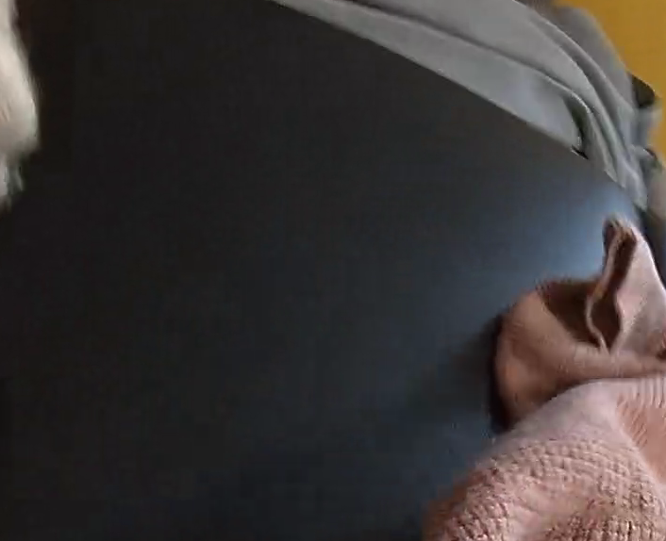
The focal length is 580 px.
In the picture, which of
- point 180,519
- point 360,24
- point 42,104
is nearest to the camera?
point 180,519

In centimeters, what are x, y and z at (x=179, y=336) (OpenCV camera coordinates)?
(-5.6, 2.2, 20.8)

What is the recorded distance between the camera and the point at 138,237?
0.766ft

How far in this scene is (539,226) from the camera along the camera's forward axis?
13.25 inches

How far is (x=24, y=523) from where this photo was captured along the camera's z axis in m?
0.147

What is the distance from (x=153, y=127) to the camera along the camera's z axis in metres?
0.283

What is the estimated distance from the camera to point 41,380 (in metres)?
0.179

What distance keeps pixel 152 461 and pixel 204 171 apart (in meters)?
0.146

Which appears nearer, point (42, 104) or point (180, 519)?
point (180, 519)

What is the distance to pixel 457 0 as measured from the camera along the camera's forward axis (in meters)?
0.696

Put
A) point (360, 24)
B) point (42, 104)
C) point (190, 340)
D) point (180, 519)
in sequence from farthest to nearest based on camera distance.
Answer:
1. point (360, 24)
2. point (42, 104)
3. point (190, 340)
4. point (180, 519)

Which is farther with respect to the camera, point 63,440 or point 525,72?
point 525,72

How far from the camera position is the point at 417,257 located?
0.278 metres

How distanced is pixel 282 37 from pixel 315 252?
0.698 feet

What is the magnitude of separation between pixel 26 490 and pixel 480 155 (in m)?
0.323

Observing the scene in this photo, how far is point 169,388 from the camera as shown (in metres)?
0.193

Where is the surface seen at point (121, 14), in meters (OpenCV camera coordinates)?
(-0.151, -0.182, 0.356)

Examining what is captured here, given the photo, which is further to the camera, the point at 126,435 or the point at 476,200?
the point at 476,200

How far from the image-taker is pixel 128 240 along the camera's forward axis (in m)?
0.231

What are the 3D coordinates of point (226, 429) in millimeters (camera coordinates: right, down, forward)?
(-36, 51, 188)

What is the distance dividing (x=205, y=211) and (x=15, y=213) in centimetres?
8.5

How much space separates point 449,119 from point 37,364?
0.308 m

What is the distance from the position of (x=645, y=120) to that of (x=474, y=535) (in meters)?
0.859
